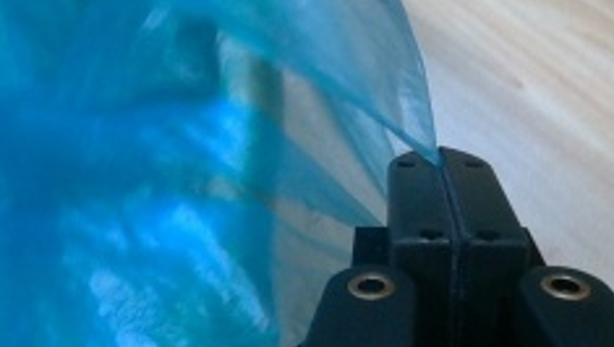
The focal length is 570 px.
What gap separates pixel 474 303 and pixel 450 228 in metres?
0.011

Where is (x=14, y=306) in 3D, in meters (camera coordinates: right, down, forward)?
(-0.121, 0.056, 0.253)

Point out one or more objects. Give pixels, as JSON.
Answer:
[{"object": "film", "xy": [61, 121]}]

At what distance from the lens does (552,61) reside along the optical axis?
0.302m

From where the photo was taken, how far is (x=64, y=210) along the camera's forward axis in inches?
10.45

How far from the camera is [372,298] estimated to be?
0.071 meters

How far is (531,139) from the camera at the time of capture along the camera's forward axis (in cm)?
28.7

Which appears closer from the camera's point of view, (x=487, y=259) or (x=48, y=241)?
(x=487, y=259)

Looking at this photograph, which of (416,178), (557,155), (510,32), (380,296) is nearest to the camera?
(380,296)

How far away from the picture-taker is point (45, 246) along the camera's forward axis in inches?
10.25

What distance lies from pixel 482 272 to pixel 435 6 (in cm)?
28.4

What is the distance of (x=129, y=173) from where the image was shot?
0.264m

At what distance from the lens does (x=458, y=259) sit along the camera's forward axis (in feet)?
0.258

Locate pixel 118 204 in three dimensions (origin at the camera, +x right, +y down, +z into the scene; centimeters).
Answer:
(-8.2, 1.4, 26.2)

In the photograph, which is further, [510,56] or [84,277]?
[510,56]

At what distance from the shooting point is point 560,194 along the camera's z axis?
0.272 metres

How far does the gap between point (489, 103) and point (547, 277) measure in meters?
0.244

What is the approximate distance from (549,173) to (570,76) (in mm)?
60
